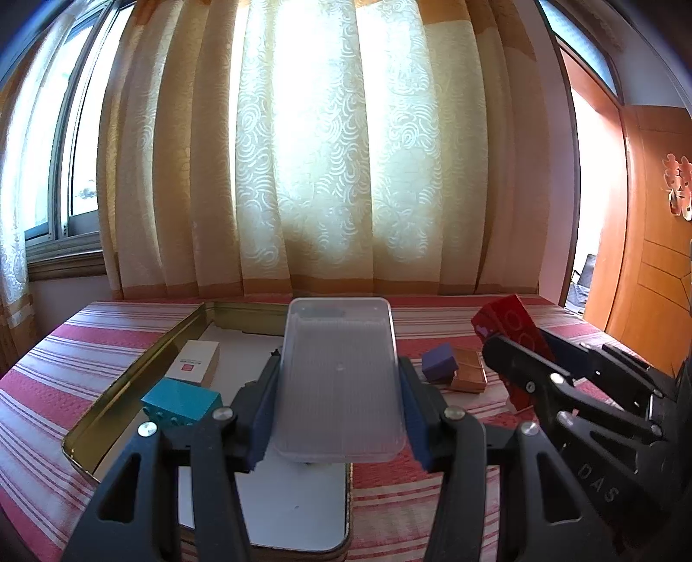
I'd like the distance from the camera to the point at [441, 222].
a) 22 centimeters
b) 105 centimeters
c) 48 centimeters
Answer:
c)
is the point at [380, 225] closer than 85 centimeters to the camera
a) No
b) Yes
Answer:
b)
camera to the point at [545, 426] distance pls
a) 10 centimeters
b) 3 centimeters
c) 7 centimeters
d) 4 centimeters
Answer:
c)
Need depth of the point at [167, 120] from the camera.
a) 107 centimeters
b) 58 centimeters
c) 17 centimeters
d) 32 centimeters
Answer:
d)
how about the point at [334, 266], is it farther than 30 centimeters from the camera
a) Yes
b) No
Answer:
a)
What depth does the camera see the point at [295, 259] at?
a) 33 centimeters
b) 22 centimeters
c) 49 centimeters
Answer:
c)
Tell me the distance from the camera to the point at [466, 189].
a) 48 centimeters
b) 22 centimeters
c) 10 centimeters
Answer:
a)
